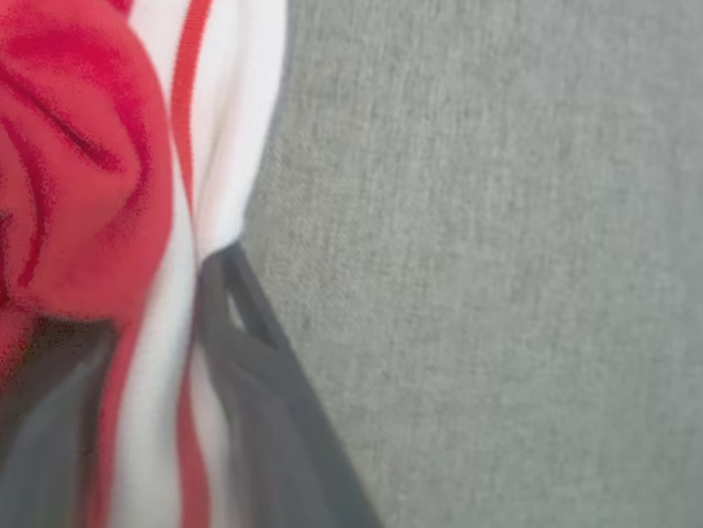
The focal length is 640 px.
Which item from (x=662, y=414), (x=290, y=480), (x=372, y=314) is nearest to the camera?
(x=290, y=480)

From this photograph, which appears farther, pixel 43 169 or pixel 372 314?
pixel 372 314

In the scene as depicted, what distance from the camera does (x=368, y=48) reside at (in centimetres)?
13.4

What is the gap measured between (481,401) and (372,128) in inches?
2.38

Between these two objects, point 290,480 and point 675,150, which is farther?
point 675,150

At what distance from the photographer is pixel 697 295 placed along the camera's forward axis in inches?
6.77

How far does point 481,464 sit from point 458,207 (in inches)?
2.08

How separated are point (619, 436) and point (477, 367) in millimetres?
40

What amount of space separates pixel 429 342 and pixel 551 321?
30mm

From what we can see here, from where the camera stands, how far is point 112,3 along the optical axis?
84mm

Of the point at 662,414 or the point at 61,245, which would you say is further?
the point at 662,414

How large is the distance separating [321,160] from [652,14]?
0.314ft

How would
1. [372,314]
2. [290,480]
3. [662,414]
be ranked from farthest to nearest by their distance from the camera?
[662,414] → [372,314] → [290,480]

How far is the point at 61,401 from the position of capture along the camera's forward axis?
6.8 centimetres

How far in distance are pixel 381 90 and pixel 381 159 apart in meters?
0.014

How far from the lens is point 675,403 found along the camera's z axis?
0.552 ft

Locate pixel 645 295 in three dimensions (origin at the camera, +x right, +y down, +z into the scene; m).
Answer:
(0.065, 0.007, 0.165)

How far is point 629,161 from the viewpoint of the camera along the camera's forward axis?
0.537 ft

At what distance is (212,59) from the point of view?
94 millimetres

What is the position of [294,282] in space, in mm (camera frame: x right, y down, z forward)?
(-11, 4, 125)

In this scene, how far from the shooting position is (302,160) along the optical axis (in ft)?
0.415

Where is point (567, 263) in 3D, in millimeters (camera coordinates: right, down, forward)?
(46, -1, 155)

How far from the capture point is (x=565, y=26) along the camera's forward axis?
0.156 m
